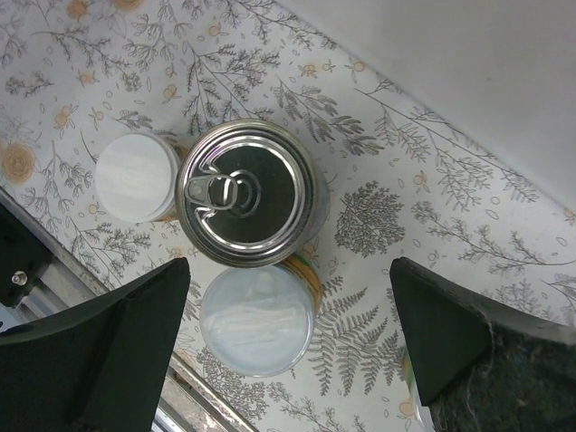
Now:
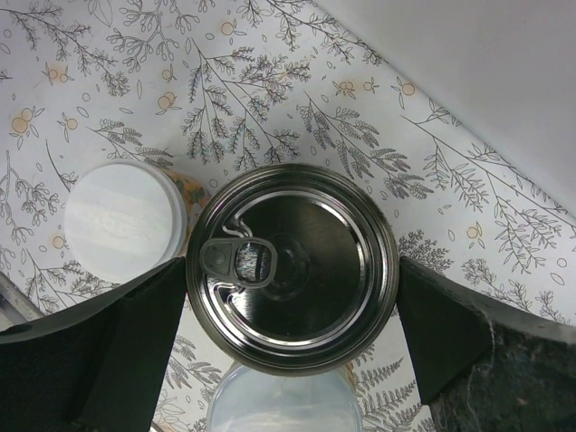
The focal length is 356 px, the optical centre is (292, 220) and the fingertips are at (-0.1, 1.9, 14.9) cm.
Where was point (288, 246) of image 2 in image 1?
[245, 179]
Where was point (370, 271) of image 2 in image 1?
[302, 193]
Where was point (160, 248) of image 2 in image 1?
[163, 193]
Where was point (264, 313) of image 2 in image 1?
[231, 228]
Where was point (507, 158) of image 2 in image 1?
[443, 116]
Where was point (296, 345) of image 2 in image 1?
[255, 248]
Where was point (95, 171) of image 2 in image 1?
[115, 141]
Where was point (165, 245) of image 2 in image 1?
[166, 191]
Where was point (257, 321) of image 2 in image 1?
[226, 234]
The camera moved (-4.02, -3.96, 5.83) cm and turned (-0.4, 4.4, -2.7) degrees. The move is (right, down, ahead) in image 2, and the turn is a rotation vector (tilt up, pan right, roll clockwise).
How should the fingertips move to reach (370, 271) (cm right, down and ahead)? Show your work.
Same point in image 1: (302, 193)
Lens distortion: small
With the camera's turn undone = (302, 193) rotated by (0.4, -4.4, 2.7) degrees = (276, 190)
Disparity in x = 276 - 370 = -94 px
Pixels from centre = 276 - 292 = -16 px
Depth = (focal length * move right - pixels from centre * move ahead) / disparity = (356 * (-4.02) - (-16) * 5.83) / (-94) = (-1431.12 - (-93.28)) / (-94) = -1337.84 / (-94) = 14.2 cm
Right of the camera = (x - centre x) * depth / focal length = (370 - 292) * 14.2 / 356 = 3.1 cm
Down from the camera = (y - centre y) * depth / focal length = (271 - 220) * 14.2 / 356 = 2.0 cm
From the fingertips = (right, down, depth) - fingertips = (3.1, 2.0, 14.2) - (-0.1, 1.9, 14.9) = (3.2, 0.1, -0.7) cm
Between the fingers? maybe
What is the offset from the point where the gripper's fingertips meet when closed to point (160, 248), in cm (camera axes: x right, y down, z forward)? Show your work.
Same point in image 1: (163, 193)
Lens distortion: small
With the camera's turn undone = (163, 193) rotated by (0.4, -4.4, 2.7) degrees = (133, 183)
Disparity in y = 183 - 248 = -65 px
Pixels from centre = 183 - 220 = -37 px
Depth = (focal length * move down - pixels from centre * move ahead) / disparity = (356 * (-3.96) - (-37) * 5.83) / (-65) = (-1409.76 - (-215.71)) / (-65) = -1194.05 / (-65) = 18.4 cm
Right of the camera = (x - centre x) * depth / focal length = (160 - 292) * 18.4 / 356 = -6.8 cm
Down from the camera = (y - centre y) * depth / focal length = (248 - 220) * 18.4 / 356 = 1.4 cm
From the fingertips = (right, down, depth) - fingertips = (-6.8, 1.4, 18.4) - (-0.1, 1.9, 14.9) = (-6.7, -0.5, 3.5) cm
Between the fingers? no
